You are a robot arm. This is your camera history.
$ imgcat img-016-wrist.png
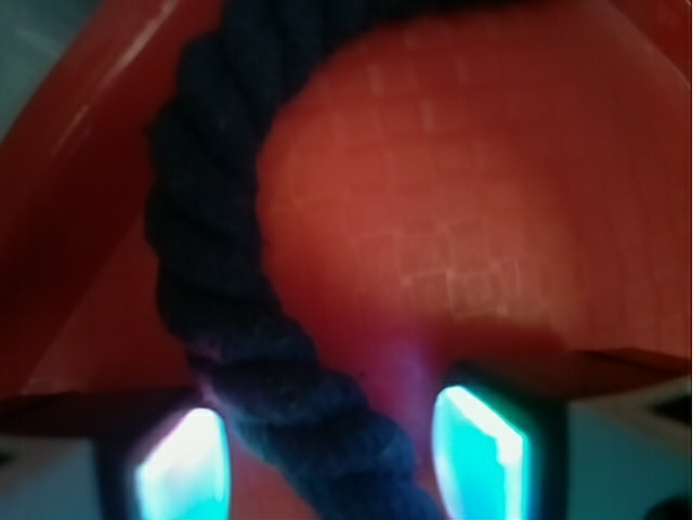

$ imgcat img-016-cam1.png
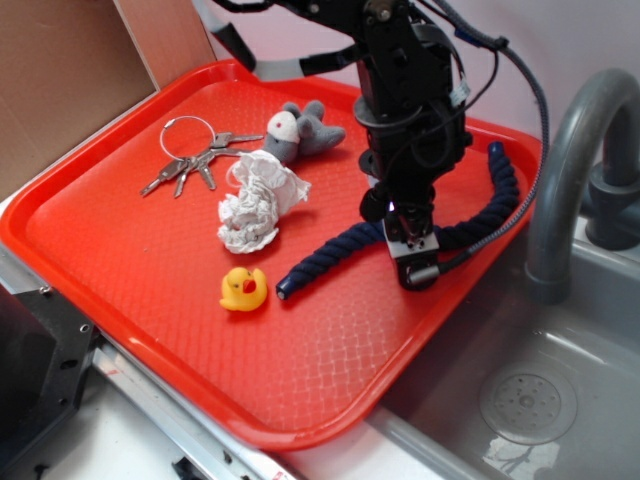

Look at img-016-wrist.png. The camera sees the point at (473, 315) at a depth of 0.069 meters.
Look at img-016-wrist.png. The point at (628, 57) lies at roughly 0.068 meters from the camera.
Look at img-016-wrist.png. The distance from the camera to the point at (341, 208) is 0.067 meters.
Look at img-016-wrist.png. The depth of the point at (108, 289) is 0.066 meters.
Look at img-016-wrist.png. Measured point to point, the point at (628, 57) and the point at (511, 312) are 0.061 meters apart.
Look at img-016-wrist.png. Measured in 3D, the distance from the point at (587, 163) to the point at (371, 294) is 0.051 meters.
